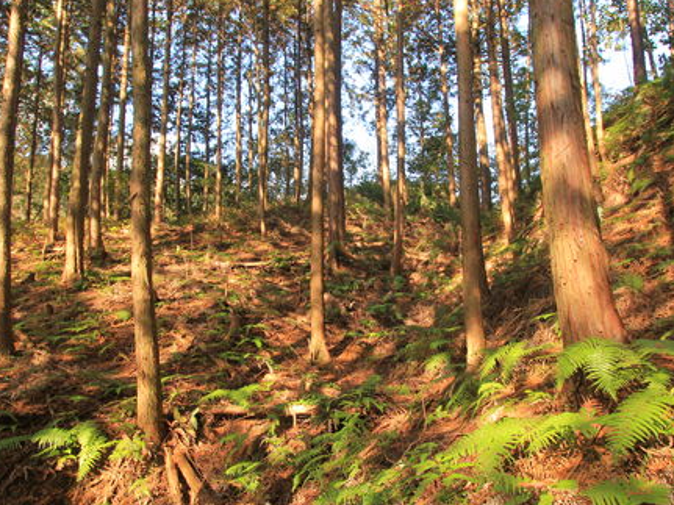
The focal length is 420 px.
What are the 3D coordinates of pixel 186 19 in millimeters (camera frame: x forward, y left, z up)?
(20437, 6945, 10824)

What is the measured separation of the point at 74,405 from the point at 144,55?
14.8 feet

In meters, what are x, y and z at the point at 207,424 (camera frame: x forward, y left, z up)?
(5.63, 1.70, -2.28)

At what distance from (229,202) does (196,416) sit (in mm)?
19926

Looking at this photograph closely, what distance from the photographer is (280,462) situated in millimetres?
4948

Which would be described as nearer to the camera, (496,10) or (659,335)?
(659,335)

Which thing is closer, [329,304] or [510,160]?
[329,304]

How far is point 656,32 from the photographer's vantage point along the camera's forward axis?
15.4 meters

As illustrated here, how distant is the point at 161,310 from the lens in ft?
29.2

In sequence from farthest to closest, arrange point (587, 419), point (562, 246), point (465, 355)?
point (465, 355) → point (562, 246) → point (587, 419)

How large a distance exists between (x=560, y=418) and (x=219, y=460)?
4.01 m

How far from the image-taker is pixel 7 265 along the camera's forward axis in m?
6.66

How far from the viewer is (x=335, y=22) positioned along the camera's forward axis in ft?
45.3

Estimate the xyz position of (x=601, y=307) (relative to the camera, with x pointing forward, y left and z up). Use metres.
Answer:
(3.15, -2.03, -0.42)

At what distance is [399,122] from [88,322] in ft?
32.2

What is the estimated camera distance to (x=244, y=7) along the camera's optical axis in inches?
674

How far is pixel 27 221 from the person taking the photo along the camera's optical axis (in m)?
18.1

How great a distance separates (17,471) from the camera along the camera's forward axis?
4.65 meters

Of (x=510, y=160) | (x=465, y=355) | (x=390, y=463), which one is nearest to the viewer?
(x=390, y=463)

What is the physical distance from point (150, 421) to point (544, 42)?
5693 millimetres

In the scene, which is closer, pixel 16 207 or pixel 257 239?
pixel 257 239

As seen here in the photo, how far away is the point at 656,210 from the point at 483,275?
3305 millimetres

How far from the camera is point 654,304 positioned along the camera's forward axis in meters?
4.52
